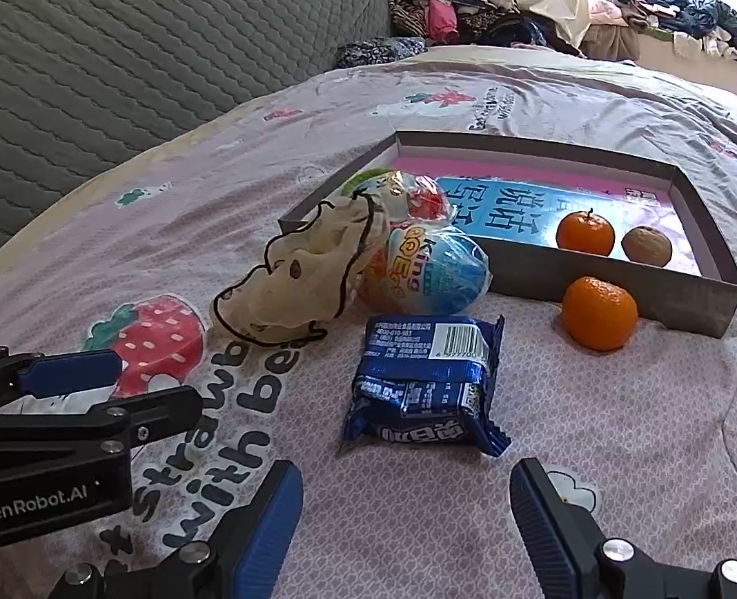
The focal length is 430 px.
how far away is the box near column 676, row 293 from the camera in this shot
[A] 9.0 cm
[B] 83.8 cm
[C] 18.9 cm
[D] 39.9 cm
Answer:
[C]
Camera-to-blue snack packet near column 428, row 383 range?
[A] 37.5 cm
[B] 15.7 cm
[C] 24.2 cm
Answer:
[B]
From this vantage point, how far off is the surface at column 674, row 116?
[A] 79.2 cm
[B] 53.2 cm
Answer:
[B]
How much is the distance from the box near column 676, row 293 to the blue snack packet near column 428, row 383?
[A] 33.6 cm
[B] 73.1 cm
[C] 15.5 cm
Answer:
[C]
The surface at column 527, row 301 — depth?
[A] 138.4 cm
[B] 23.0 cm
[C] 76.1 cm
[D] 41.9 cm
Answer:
[B]
